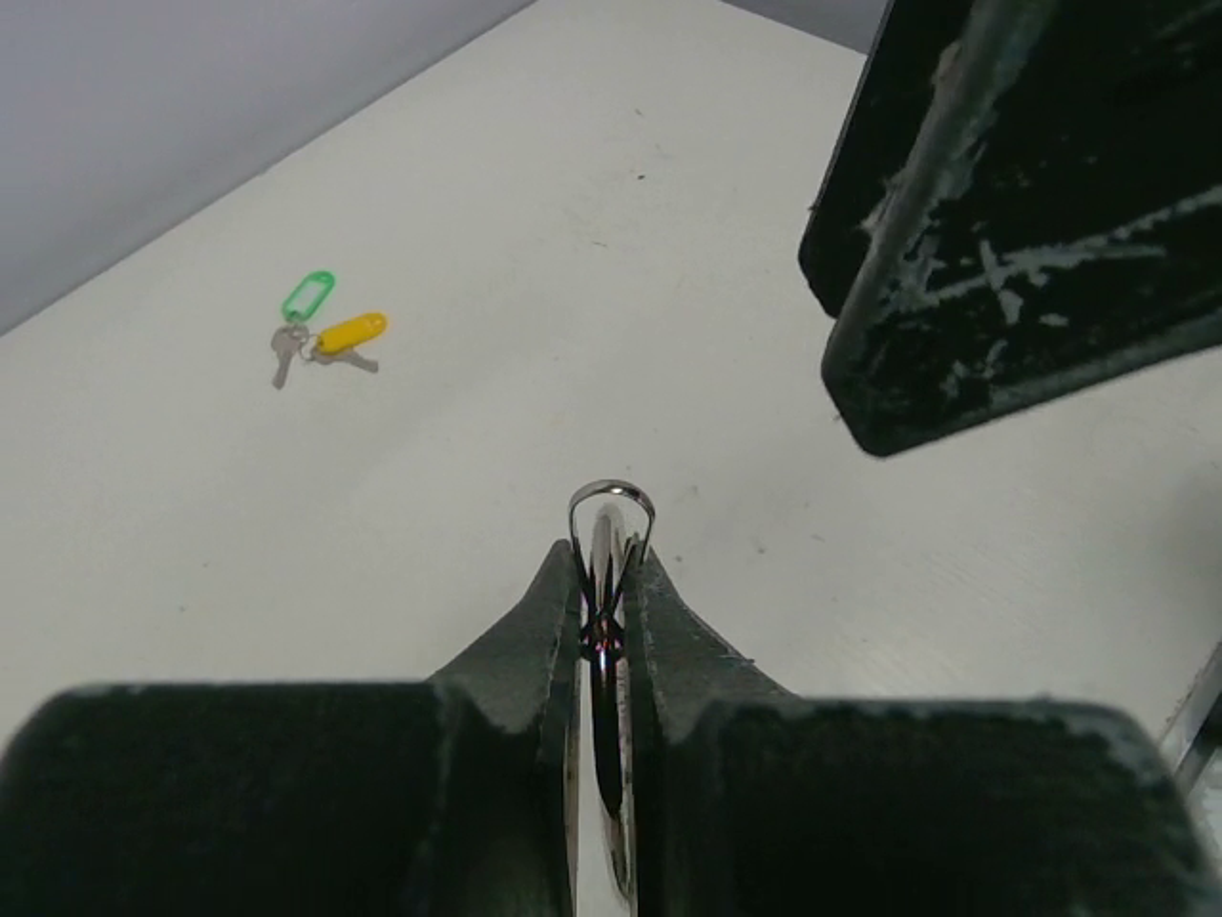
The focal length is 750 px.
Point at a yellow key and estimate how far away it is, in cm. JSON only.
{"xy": [363, 329], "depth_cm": 50.0}
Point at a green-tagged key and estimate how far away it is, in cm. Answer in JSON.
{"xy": [316, 287], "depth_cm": 53.0}
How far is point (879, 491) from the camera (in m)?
0.400
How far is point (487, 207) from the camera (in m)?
0.557
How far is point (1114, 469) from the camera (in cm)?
39.1
